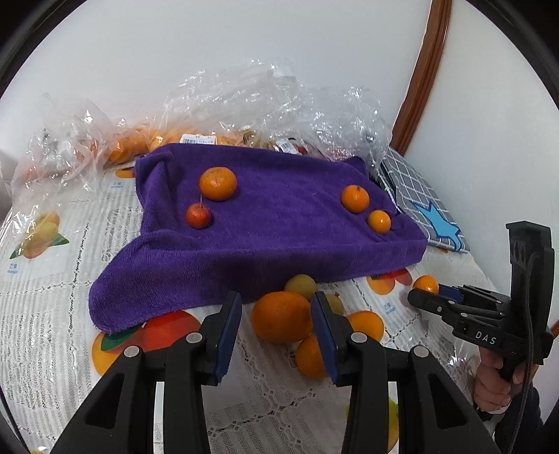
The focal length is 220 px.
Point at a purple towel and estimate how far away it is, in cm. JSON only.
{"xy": [273, 223], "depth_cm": 22.8}
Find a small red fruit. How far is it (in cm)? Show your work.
Position in the image: (198, 215)
Edges: (190, 226), (206, 206)
Size in the image = √((206 - 190)² + (226 - 206)²) = 26 px
Real size ≈ 2.3 cm
Distance = focal length × real size / size in the image = 220 × 2.3 / 26 = 19.5 cm
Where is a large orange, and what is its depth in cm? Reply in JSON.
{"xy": [281, 316], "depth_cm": 12.1}
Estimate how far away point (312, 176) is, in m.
0.35
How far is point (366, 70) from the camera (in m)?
0.41
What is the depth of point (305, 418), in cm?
10.1
